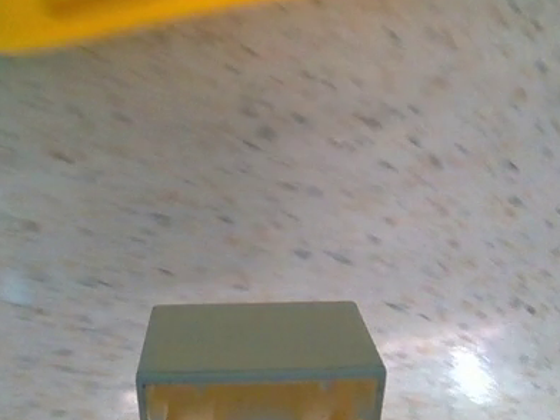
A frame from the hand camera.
Looking through the camera, the cream lego seen at 260,403 is about 76 mm away.
Looking through the camera, the point at 267,206 is about 155 mm away.
From the lens, the point at 527,63 is about 156 mm away.
